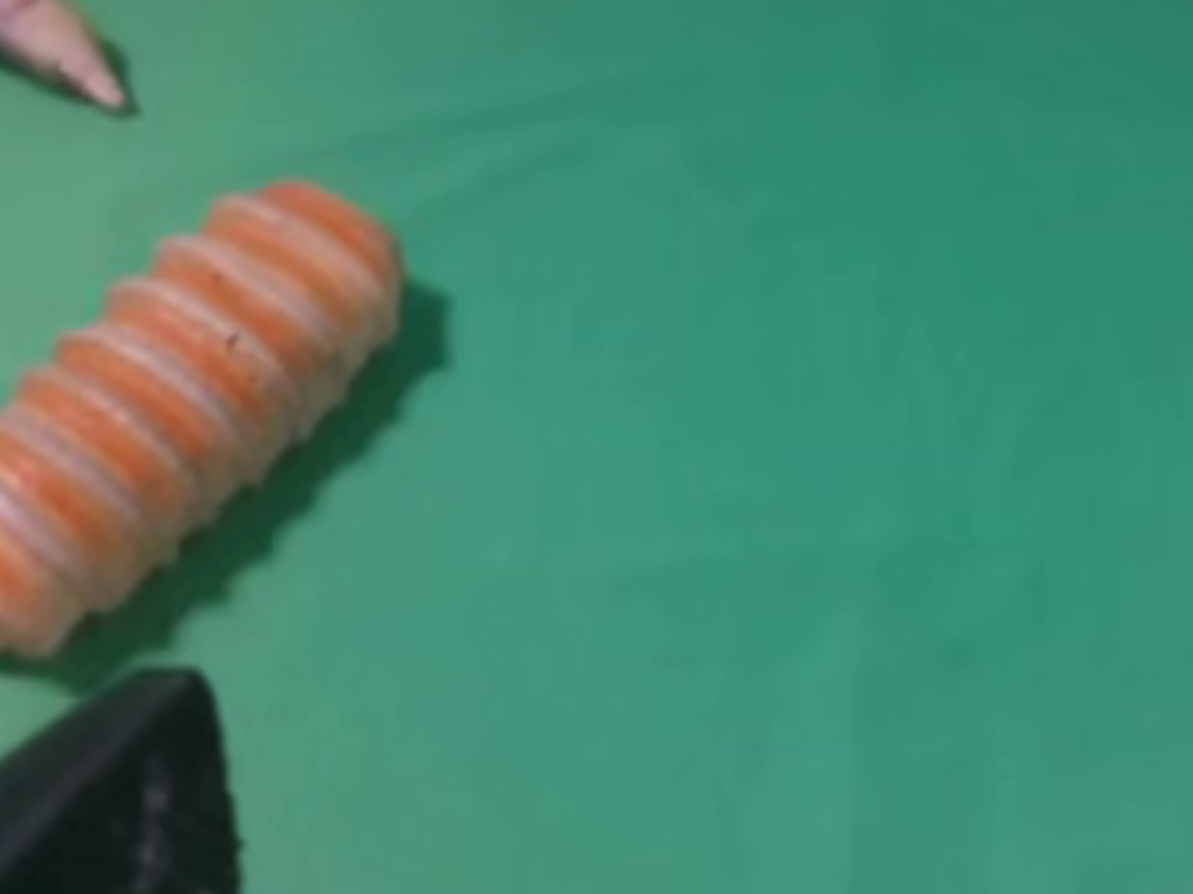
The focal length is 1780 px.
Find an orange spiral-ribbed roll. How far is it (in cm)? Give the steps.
Pixel: (212, 361)
Endpoints: (71, 335), (223, 497)
Span in the image = √((223 - 71)² + (497 - 335)²) = 222 px
Actual span ≈ 5.5 cm
Depth = focal length · actual span / span in the image = 1780 · 5.5 / 222 = 44.1 cm
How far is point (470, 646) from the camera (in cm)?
44.2
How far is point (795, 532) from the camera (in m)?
0.470
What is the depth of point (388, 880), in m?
0.400
